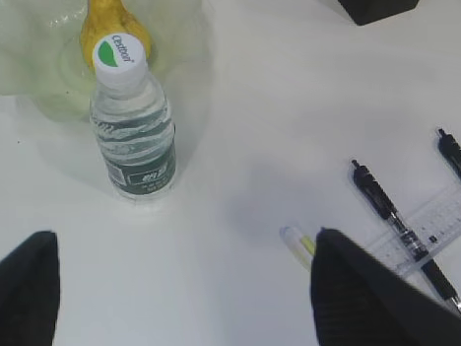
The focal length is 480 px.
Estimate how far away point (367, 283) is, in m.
0.091
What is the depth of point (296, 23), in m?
0.533
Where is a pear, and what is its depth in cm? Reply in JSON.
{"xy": [108, 18], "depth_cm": 44.3}
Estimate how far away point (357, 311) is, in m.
0.094
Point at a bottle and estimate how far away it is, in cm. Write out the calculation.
Pixel: (130, 108)
Opposite edges: (93, 128), (168, 103)
Apparent size = sqrt((168 - 93)^2 + (128 - 103)^2) = 79 px
Real size ≈ 5.5 cm
Distance = focal length * real size / apparent size = 480 * 5.5 / 79 = 33.4 cm
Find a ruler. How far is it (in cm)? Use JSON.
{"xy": [454, 212], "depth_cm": 41.0}
